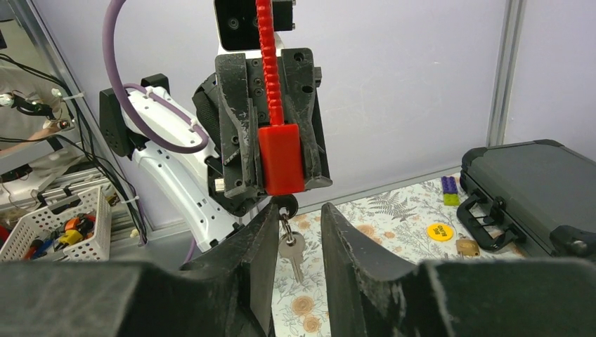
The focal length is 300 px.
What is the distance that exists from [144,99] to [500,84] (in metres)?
0.863

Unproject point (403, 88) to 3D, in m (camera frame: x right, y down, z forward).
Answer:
(0.265, -0.215, 0.782)

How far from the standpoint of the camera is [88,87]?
0.636m

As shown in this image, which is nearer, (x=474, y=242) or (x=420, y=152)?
(x=474, y=242)

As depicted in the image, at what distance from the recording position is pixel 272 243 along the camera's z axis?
0.115 m

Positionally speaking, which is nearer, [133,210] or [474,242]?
[474,242]

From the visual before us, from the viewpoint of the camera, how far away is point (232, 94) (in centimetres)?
19.3

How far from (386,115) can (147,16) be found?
597mm

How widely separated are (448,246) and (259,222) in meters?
0.580

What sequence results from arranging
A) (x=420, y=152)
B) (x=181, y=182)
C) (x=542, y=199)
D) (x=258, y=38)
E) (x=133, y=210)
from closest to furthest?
(x=258, y=38)
(x=181, y=182)
(x=542, y=199)
(x=133, y=210)
(x=420, y=152)

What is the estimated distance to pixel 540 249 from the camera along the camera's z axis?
1.602 feet

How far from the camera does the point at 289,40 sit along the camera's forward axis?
68.0 cm

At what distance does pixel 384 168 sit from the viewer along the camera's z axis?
0.883m

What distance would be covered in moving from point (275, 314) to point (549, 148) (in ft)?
2.185

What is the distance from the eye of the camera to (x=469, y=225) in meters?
0.611

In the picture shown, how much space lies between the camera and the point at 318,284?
565 millimetres

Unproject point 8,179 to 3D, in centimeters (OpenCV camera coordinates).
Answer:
(-110.0, 2.8, 113.3)

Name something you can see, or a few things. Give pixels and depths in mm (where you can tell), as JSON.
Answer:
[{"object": "black-headed key", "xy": [284, 205], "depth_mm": 147}, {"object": "yellow disc", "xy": [440, 231], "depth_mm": 631}, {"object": "silver key", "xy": [292, 247]}, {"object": "purple-green brick", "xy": [448, 189], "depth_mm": 726}, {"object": "small brass padlock", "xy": [465, 246], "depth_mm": 572}]
